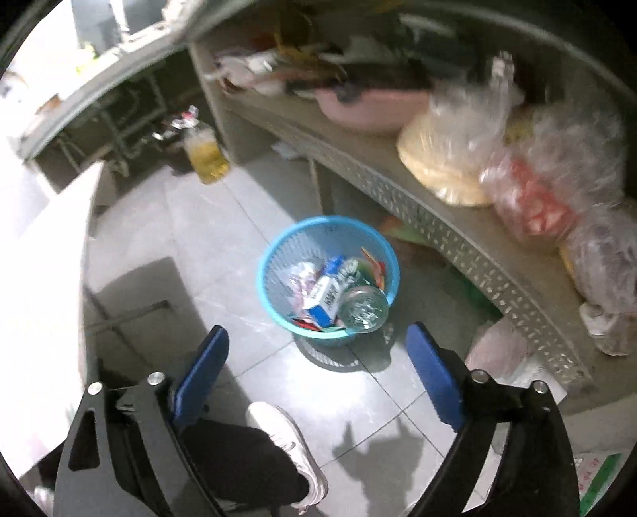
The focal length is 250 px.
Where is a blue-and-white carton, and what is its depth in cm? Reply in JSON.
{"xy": [325, 296], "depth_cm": 41.4}
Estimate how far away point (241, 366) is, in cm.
56.3
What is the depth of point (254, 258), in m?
0.75
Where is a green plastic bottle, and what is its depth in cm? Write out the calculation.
Pixel: (363, 304)
Opposite edges: (337, 316), (387, 302)
Size in pixels = sqrt((387 - 337)^2 + (316 - 302)^2) = 52 px
Real size: about 7.3 cm
Depth = focal length * real size / size in pixels = 250 * 7.3 / 52 = 35.1 cm
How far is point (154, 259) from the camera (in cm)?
82.3
